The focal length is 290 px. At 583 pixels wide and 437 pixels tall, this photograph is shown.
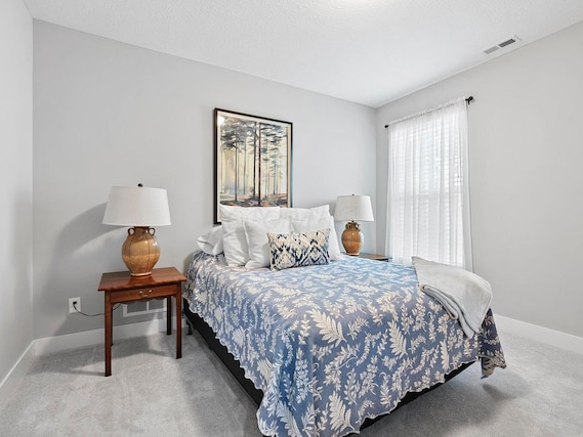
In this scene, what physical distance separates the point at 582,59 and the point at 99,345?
15.0ft

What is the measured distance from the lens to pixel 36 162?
2299 millimetres

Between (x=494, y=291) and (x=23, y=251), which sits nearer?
(x=23, y=251)

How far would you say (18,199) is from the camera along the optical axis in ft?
6.61

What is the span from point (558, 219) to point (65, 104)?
13.8ft

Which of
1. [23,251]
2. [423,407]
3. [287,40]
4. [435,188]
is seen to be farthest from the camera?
[435,188]

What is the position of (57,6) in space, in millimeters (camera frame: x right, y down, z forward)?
(-1712, -1553, 2157)

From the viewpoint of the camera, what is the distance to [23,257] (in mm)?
2094

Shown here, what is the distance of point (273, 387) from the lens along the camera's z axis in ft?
3.89

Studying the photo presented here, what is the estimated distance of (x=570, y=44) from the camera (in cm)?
241

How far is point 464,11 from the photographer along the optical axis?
7.19 ft

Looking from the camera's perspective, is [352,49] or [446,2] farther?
[352,49]

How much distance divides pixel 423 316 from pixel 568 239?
1.86 metres

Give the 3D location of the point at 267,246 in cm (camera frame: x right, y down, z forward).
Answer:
(-19, 22, 239)

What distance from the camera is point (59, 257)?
238cm

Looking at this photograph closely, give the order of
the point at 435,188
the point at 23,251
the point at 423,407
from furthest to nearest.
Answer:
the point at 435,188 → the point at 23,251 → the point at 423,407

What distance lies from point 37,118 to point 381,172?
3736mm

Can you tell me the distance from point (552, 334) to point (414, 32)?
2800 millimetres

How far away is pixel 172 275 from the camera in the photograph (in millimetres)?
2354

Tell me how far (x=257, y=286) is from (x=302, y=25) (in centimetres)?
204

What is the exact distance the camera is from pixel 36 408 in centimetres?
163

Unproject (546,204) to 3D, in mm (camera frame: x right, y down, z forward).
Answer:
(2211, -124, 2561)

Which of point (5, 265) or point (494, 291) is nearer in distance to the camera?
point (5, 265)
